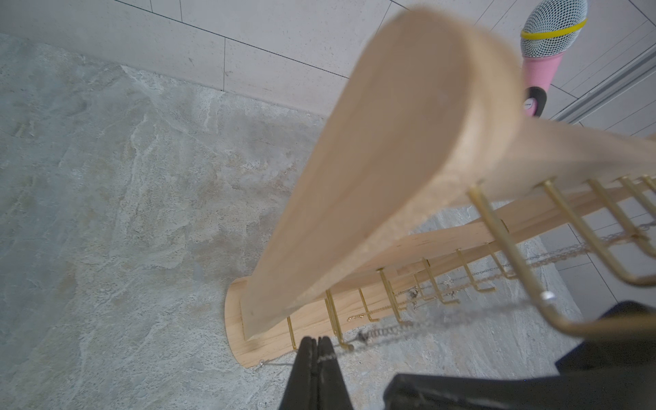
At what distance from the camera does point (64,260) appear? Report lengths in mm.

222mm

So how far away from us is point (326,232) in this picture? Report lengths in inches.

2.5in

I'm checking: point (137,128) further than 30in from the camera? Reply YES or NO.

NO

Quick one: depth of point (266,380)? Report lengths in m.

0.239m

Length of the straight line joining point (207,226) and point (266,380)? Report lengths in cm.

17.7cm

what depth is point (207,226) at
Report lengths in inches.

11.2in

